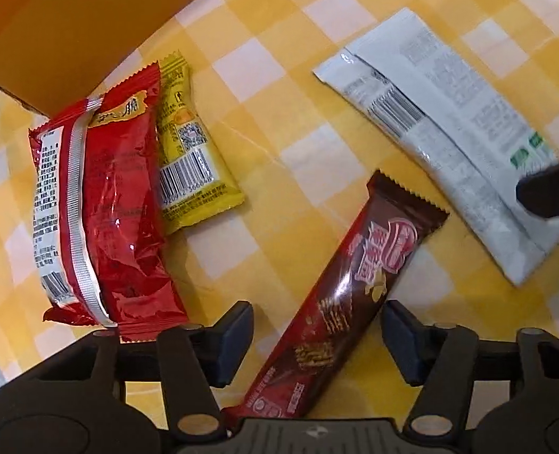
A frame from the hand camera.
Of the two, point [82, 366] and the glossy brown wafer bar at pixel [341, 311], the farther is the glossy brown wafer bar at pixel [341, 311].
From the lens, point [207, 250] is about 0.178 metres away.
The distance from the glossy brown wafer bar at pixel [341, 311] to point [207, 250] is 0.067 metres.
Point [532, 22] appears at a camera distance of 0.166 metres.
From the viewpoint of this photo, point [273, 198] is 0.177 metres away.
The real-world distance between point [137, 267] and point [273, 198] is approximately 0.067 metres.
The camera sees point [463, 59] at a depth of 0.163 metres.
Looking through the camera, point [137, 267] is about 0.153 metres away.
